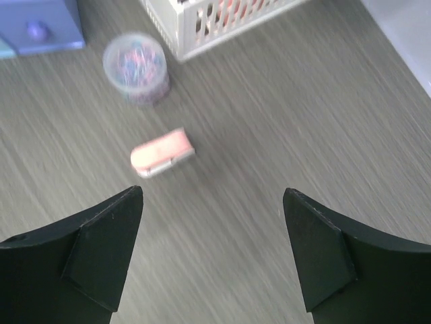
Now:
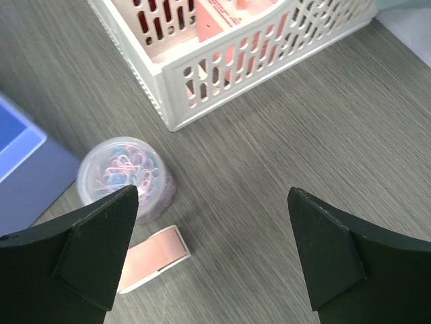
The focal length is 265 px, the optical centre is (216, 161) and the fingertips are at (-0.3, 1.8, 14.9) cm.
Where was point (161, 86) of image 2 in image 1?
[181, 24]
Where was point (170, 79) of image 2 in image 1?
[187, 18]
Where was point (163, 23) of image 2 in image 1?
out of view
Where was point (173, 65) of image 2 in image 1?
[191, 6]
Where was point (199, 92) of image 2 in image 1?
[204, 30]
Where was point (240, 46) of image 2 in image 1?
out of view
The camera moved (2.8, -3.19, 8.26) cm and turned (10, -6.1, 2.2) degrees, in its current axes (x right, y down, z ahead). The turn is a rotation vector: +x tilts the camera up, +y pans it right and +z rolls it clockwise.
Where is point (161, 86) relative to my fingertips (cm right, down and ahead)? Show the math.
Same point in image 1: (181, 24)
Lens distortion: small
Without the rotation = (181, 24) rotated by (-10, 6.1, -2.2) degrees = (207, 80)
Disparity in x = 207 − 161 = 46 px
Pixels from centre = 207 − 216 = -9 px
Depth = (focal length × move right − pixels from centre × move ahead) ÷ disparity = (265 × 2.8 − (-9) × 8.26) ÷ 46 = (742 − (-74.34)) ÷ 46 = 816.34 ÷ 46 = 17.7 cm
Right of the camera = (x − centre x) × depth ÷ focal length = (161 − 216) × 17.7 ÷ 265 = -3.7 cm
Down from the camera = (y − centre y) × depth ÷ focal length = (86 − 161) × 17.7 ÷ 265 = -5.0 cm
Offset = (right, down, depth) − fingertips = (-3.7, -5.0, 17.7) − (-0.3, 1.8, 14.9) = (-3.4, -6.8, 2.8) cm
Between the fingers? no
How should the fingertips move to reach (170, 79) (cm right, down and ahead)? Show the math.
Same point in image 1: (187, 18)
Lens distortion: small
Without the rotation = (187, 18) rotated by (-10, 6.1, -2.2) degrees = (212, 74)
Disparity in x = 212 − 170 = 42 px
Pixels from centre = 212 − 216 = -4 px
Depth = (focal length × move right − pixels from centre × move ahead) ÷ disparity = (265 × 2.8 − (-4) × 8.26) ÷ 42 = (742 − (-33.04)) ÷ 42 = 775.04 ÷ 42 = 18.5 cm
Right of the camera = (x − centre x) × depth ÷ focal length = (170 − 216) × 18.5 ÷ 265 = -3.2 cm
Down from the camera = (y − centre y) × depth ÷ focal length = (79 − 161) × 18.5 ÷ 265 = -5.7 cm
Offset = (right, down, depth) − fingertips = (-3.2, -5.7, 18.5) − (-0.3, 1.8, 14.9) = (-2.9, -7.5, 3.6) cm
Between the fingers? no
